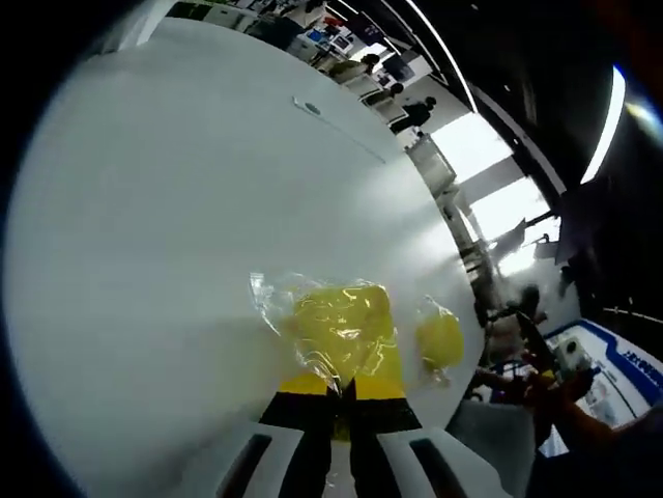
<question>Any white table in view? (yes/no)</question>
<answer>Yes</answer>
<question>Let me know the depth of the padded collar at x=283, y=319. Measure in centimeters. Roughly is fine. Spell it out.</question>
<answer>Not in the image</answer>
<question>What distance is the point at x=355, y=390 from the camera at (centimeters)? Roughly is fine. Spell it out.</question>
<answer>Eight centimetres</answer>
